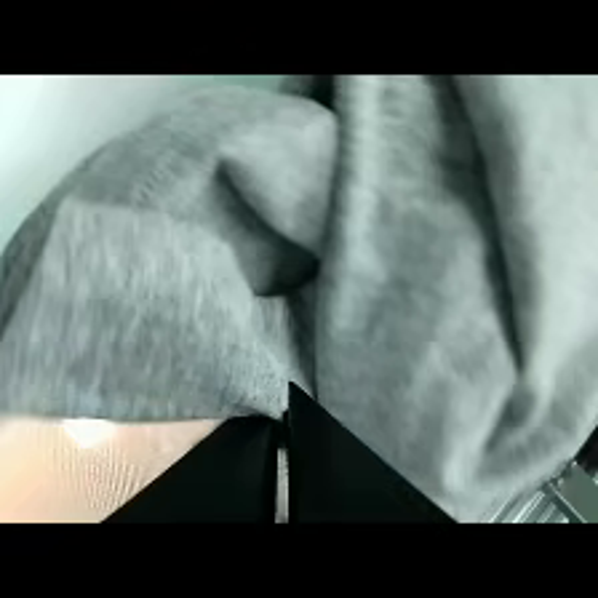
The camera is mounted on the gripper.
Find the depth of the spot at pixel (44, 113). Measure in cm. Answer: 13.1 cm.
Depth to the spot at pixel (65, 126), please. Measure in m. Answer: 0.135 m.
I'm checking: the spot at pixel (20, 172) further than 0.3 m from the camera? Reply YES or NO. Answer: NO.
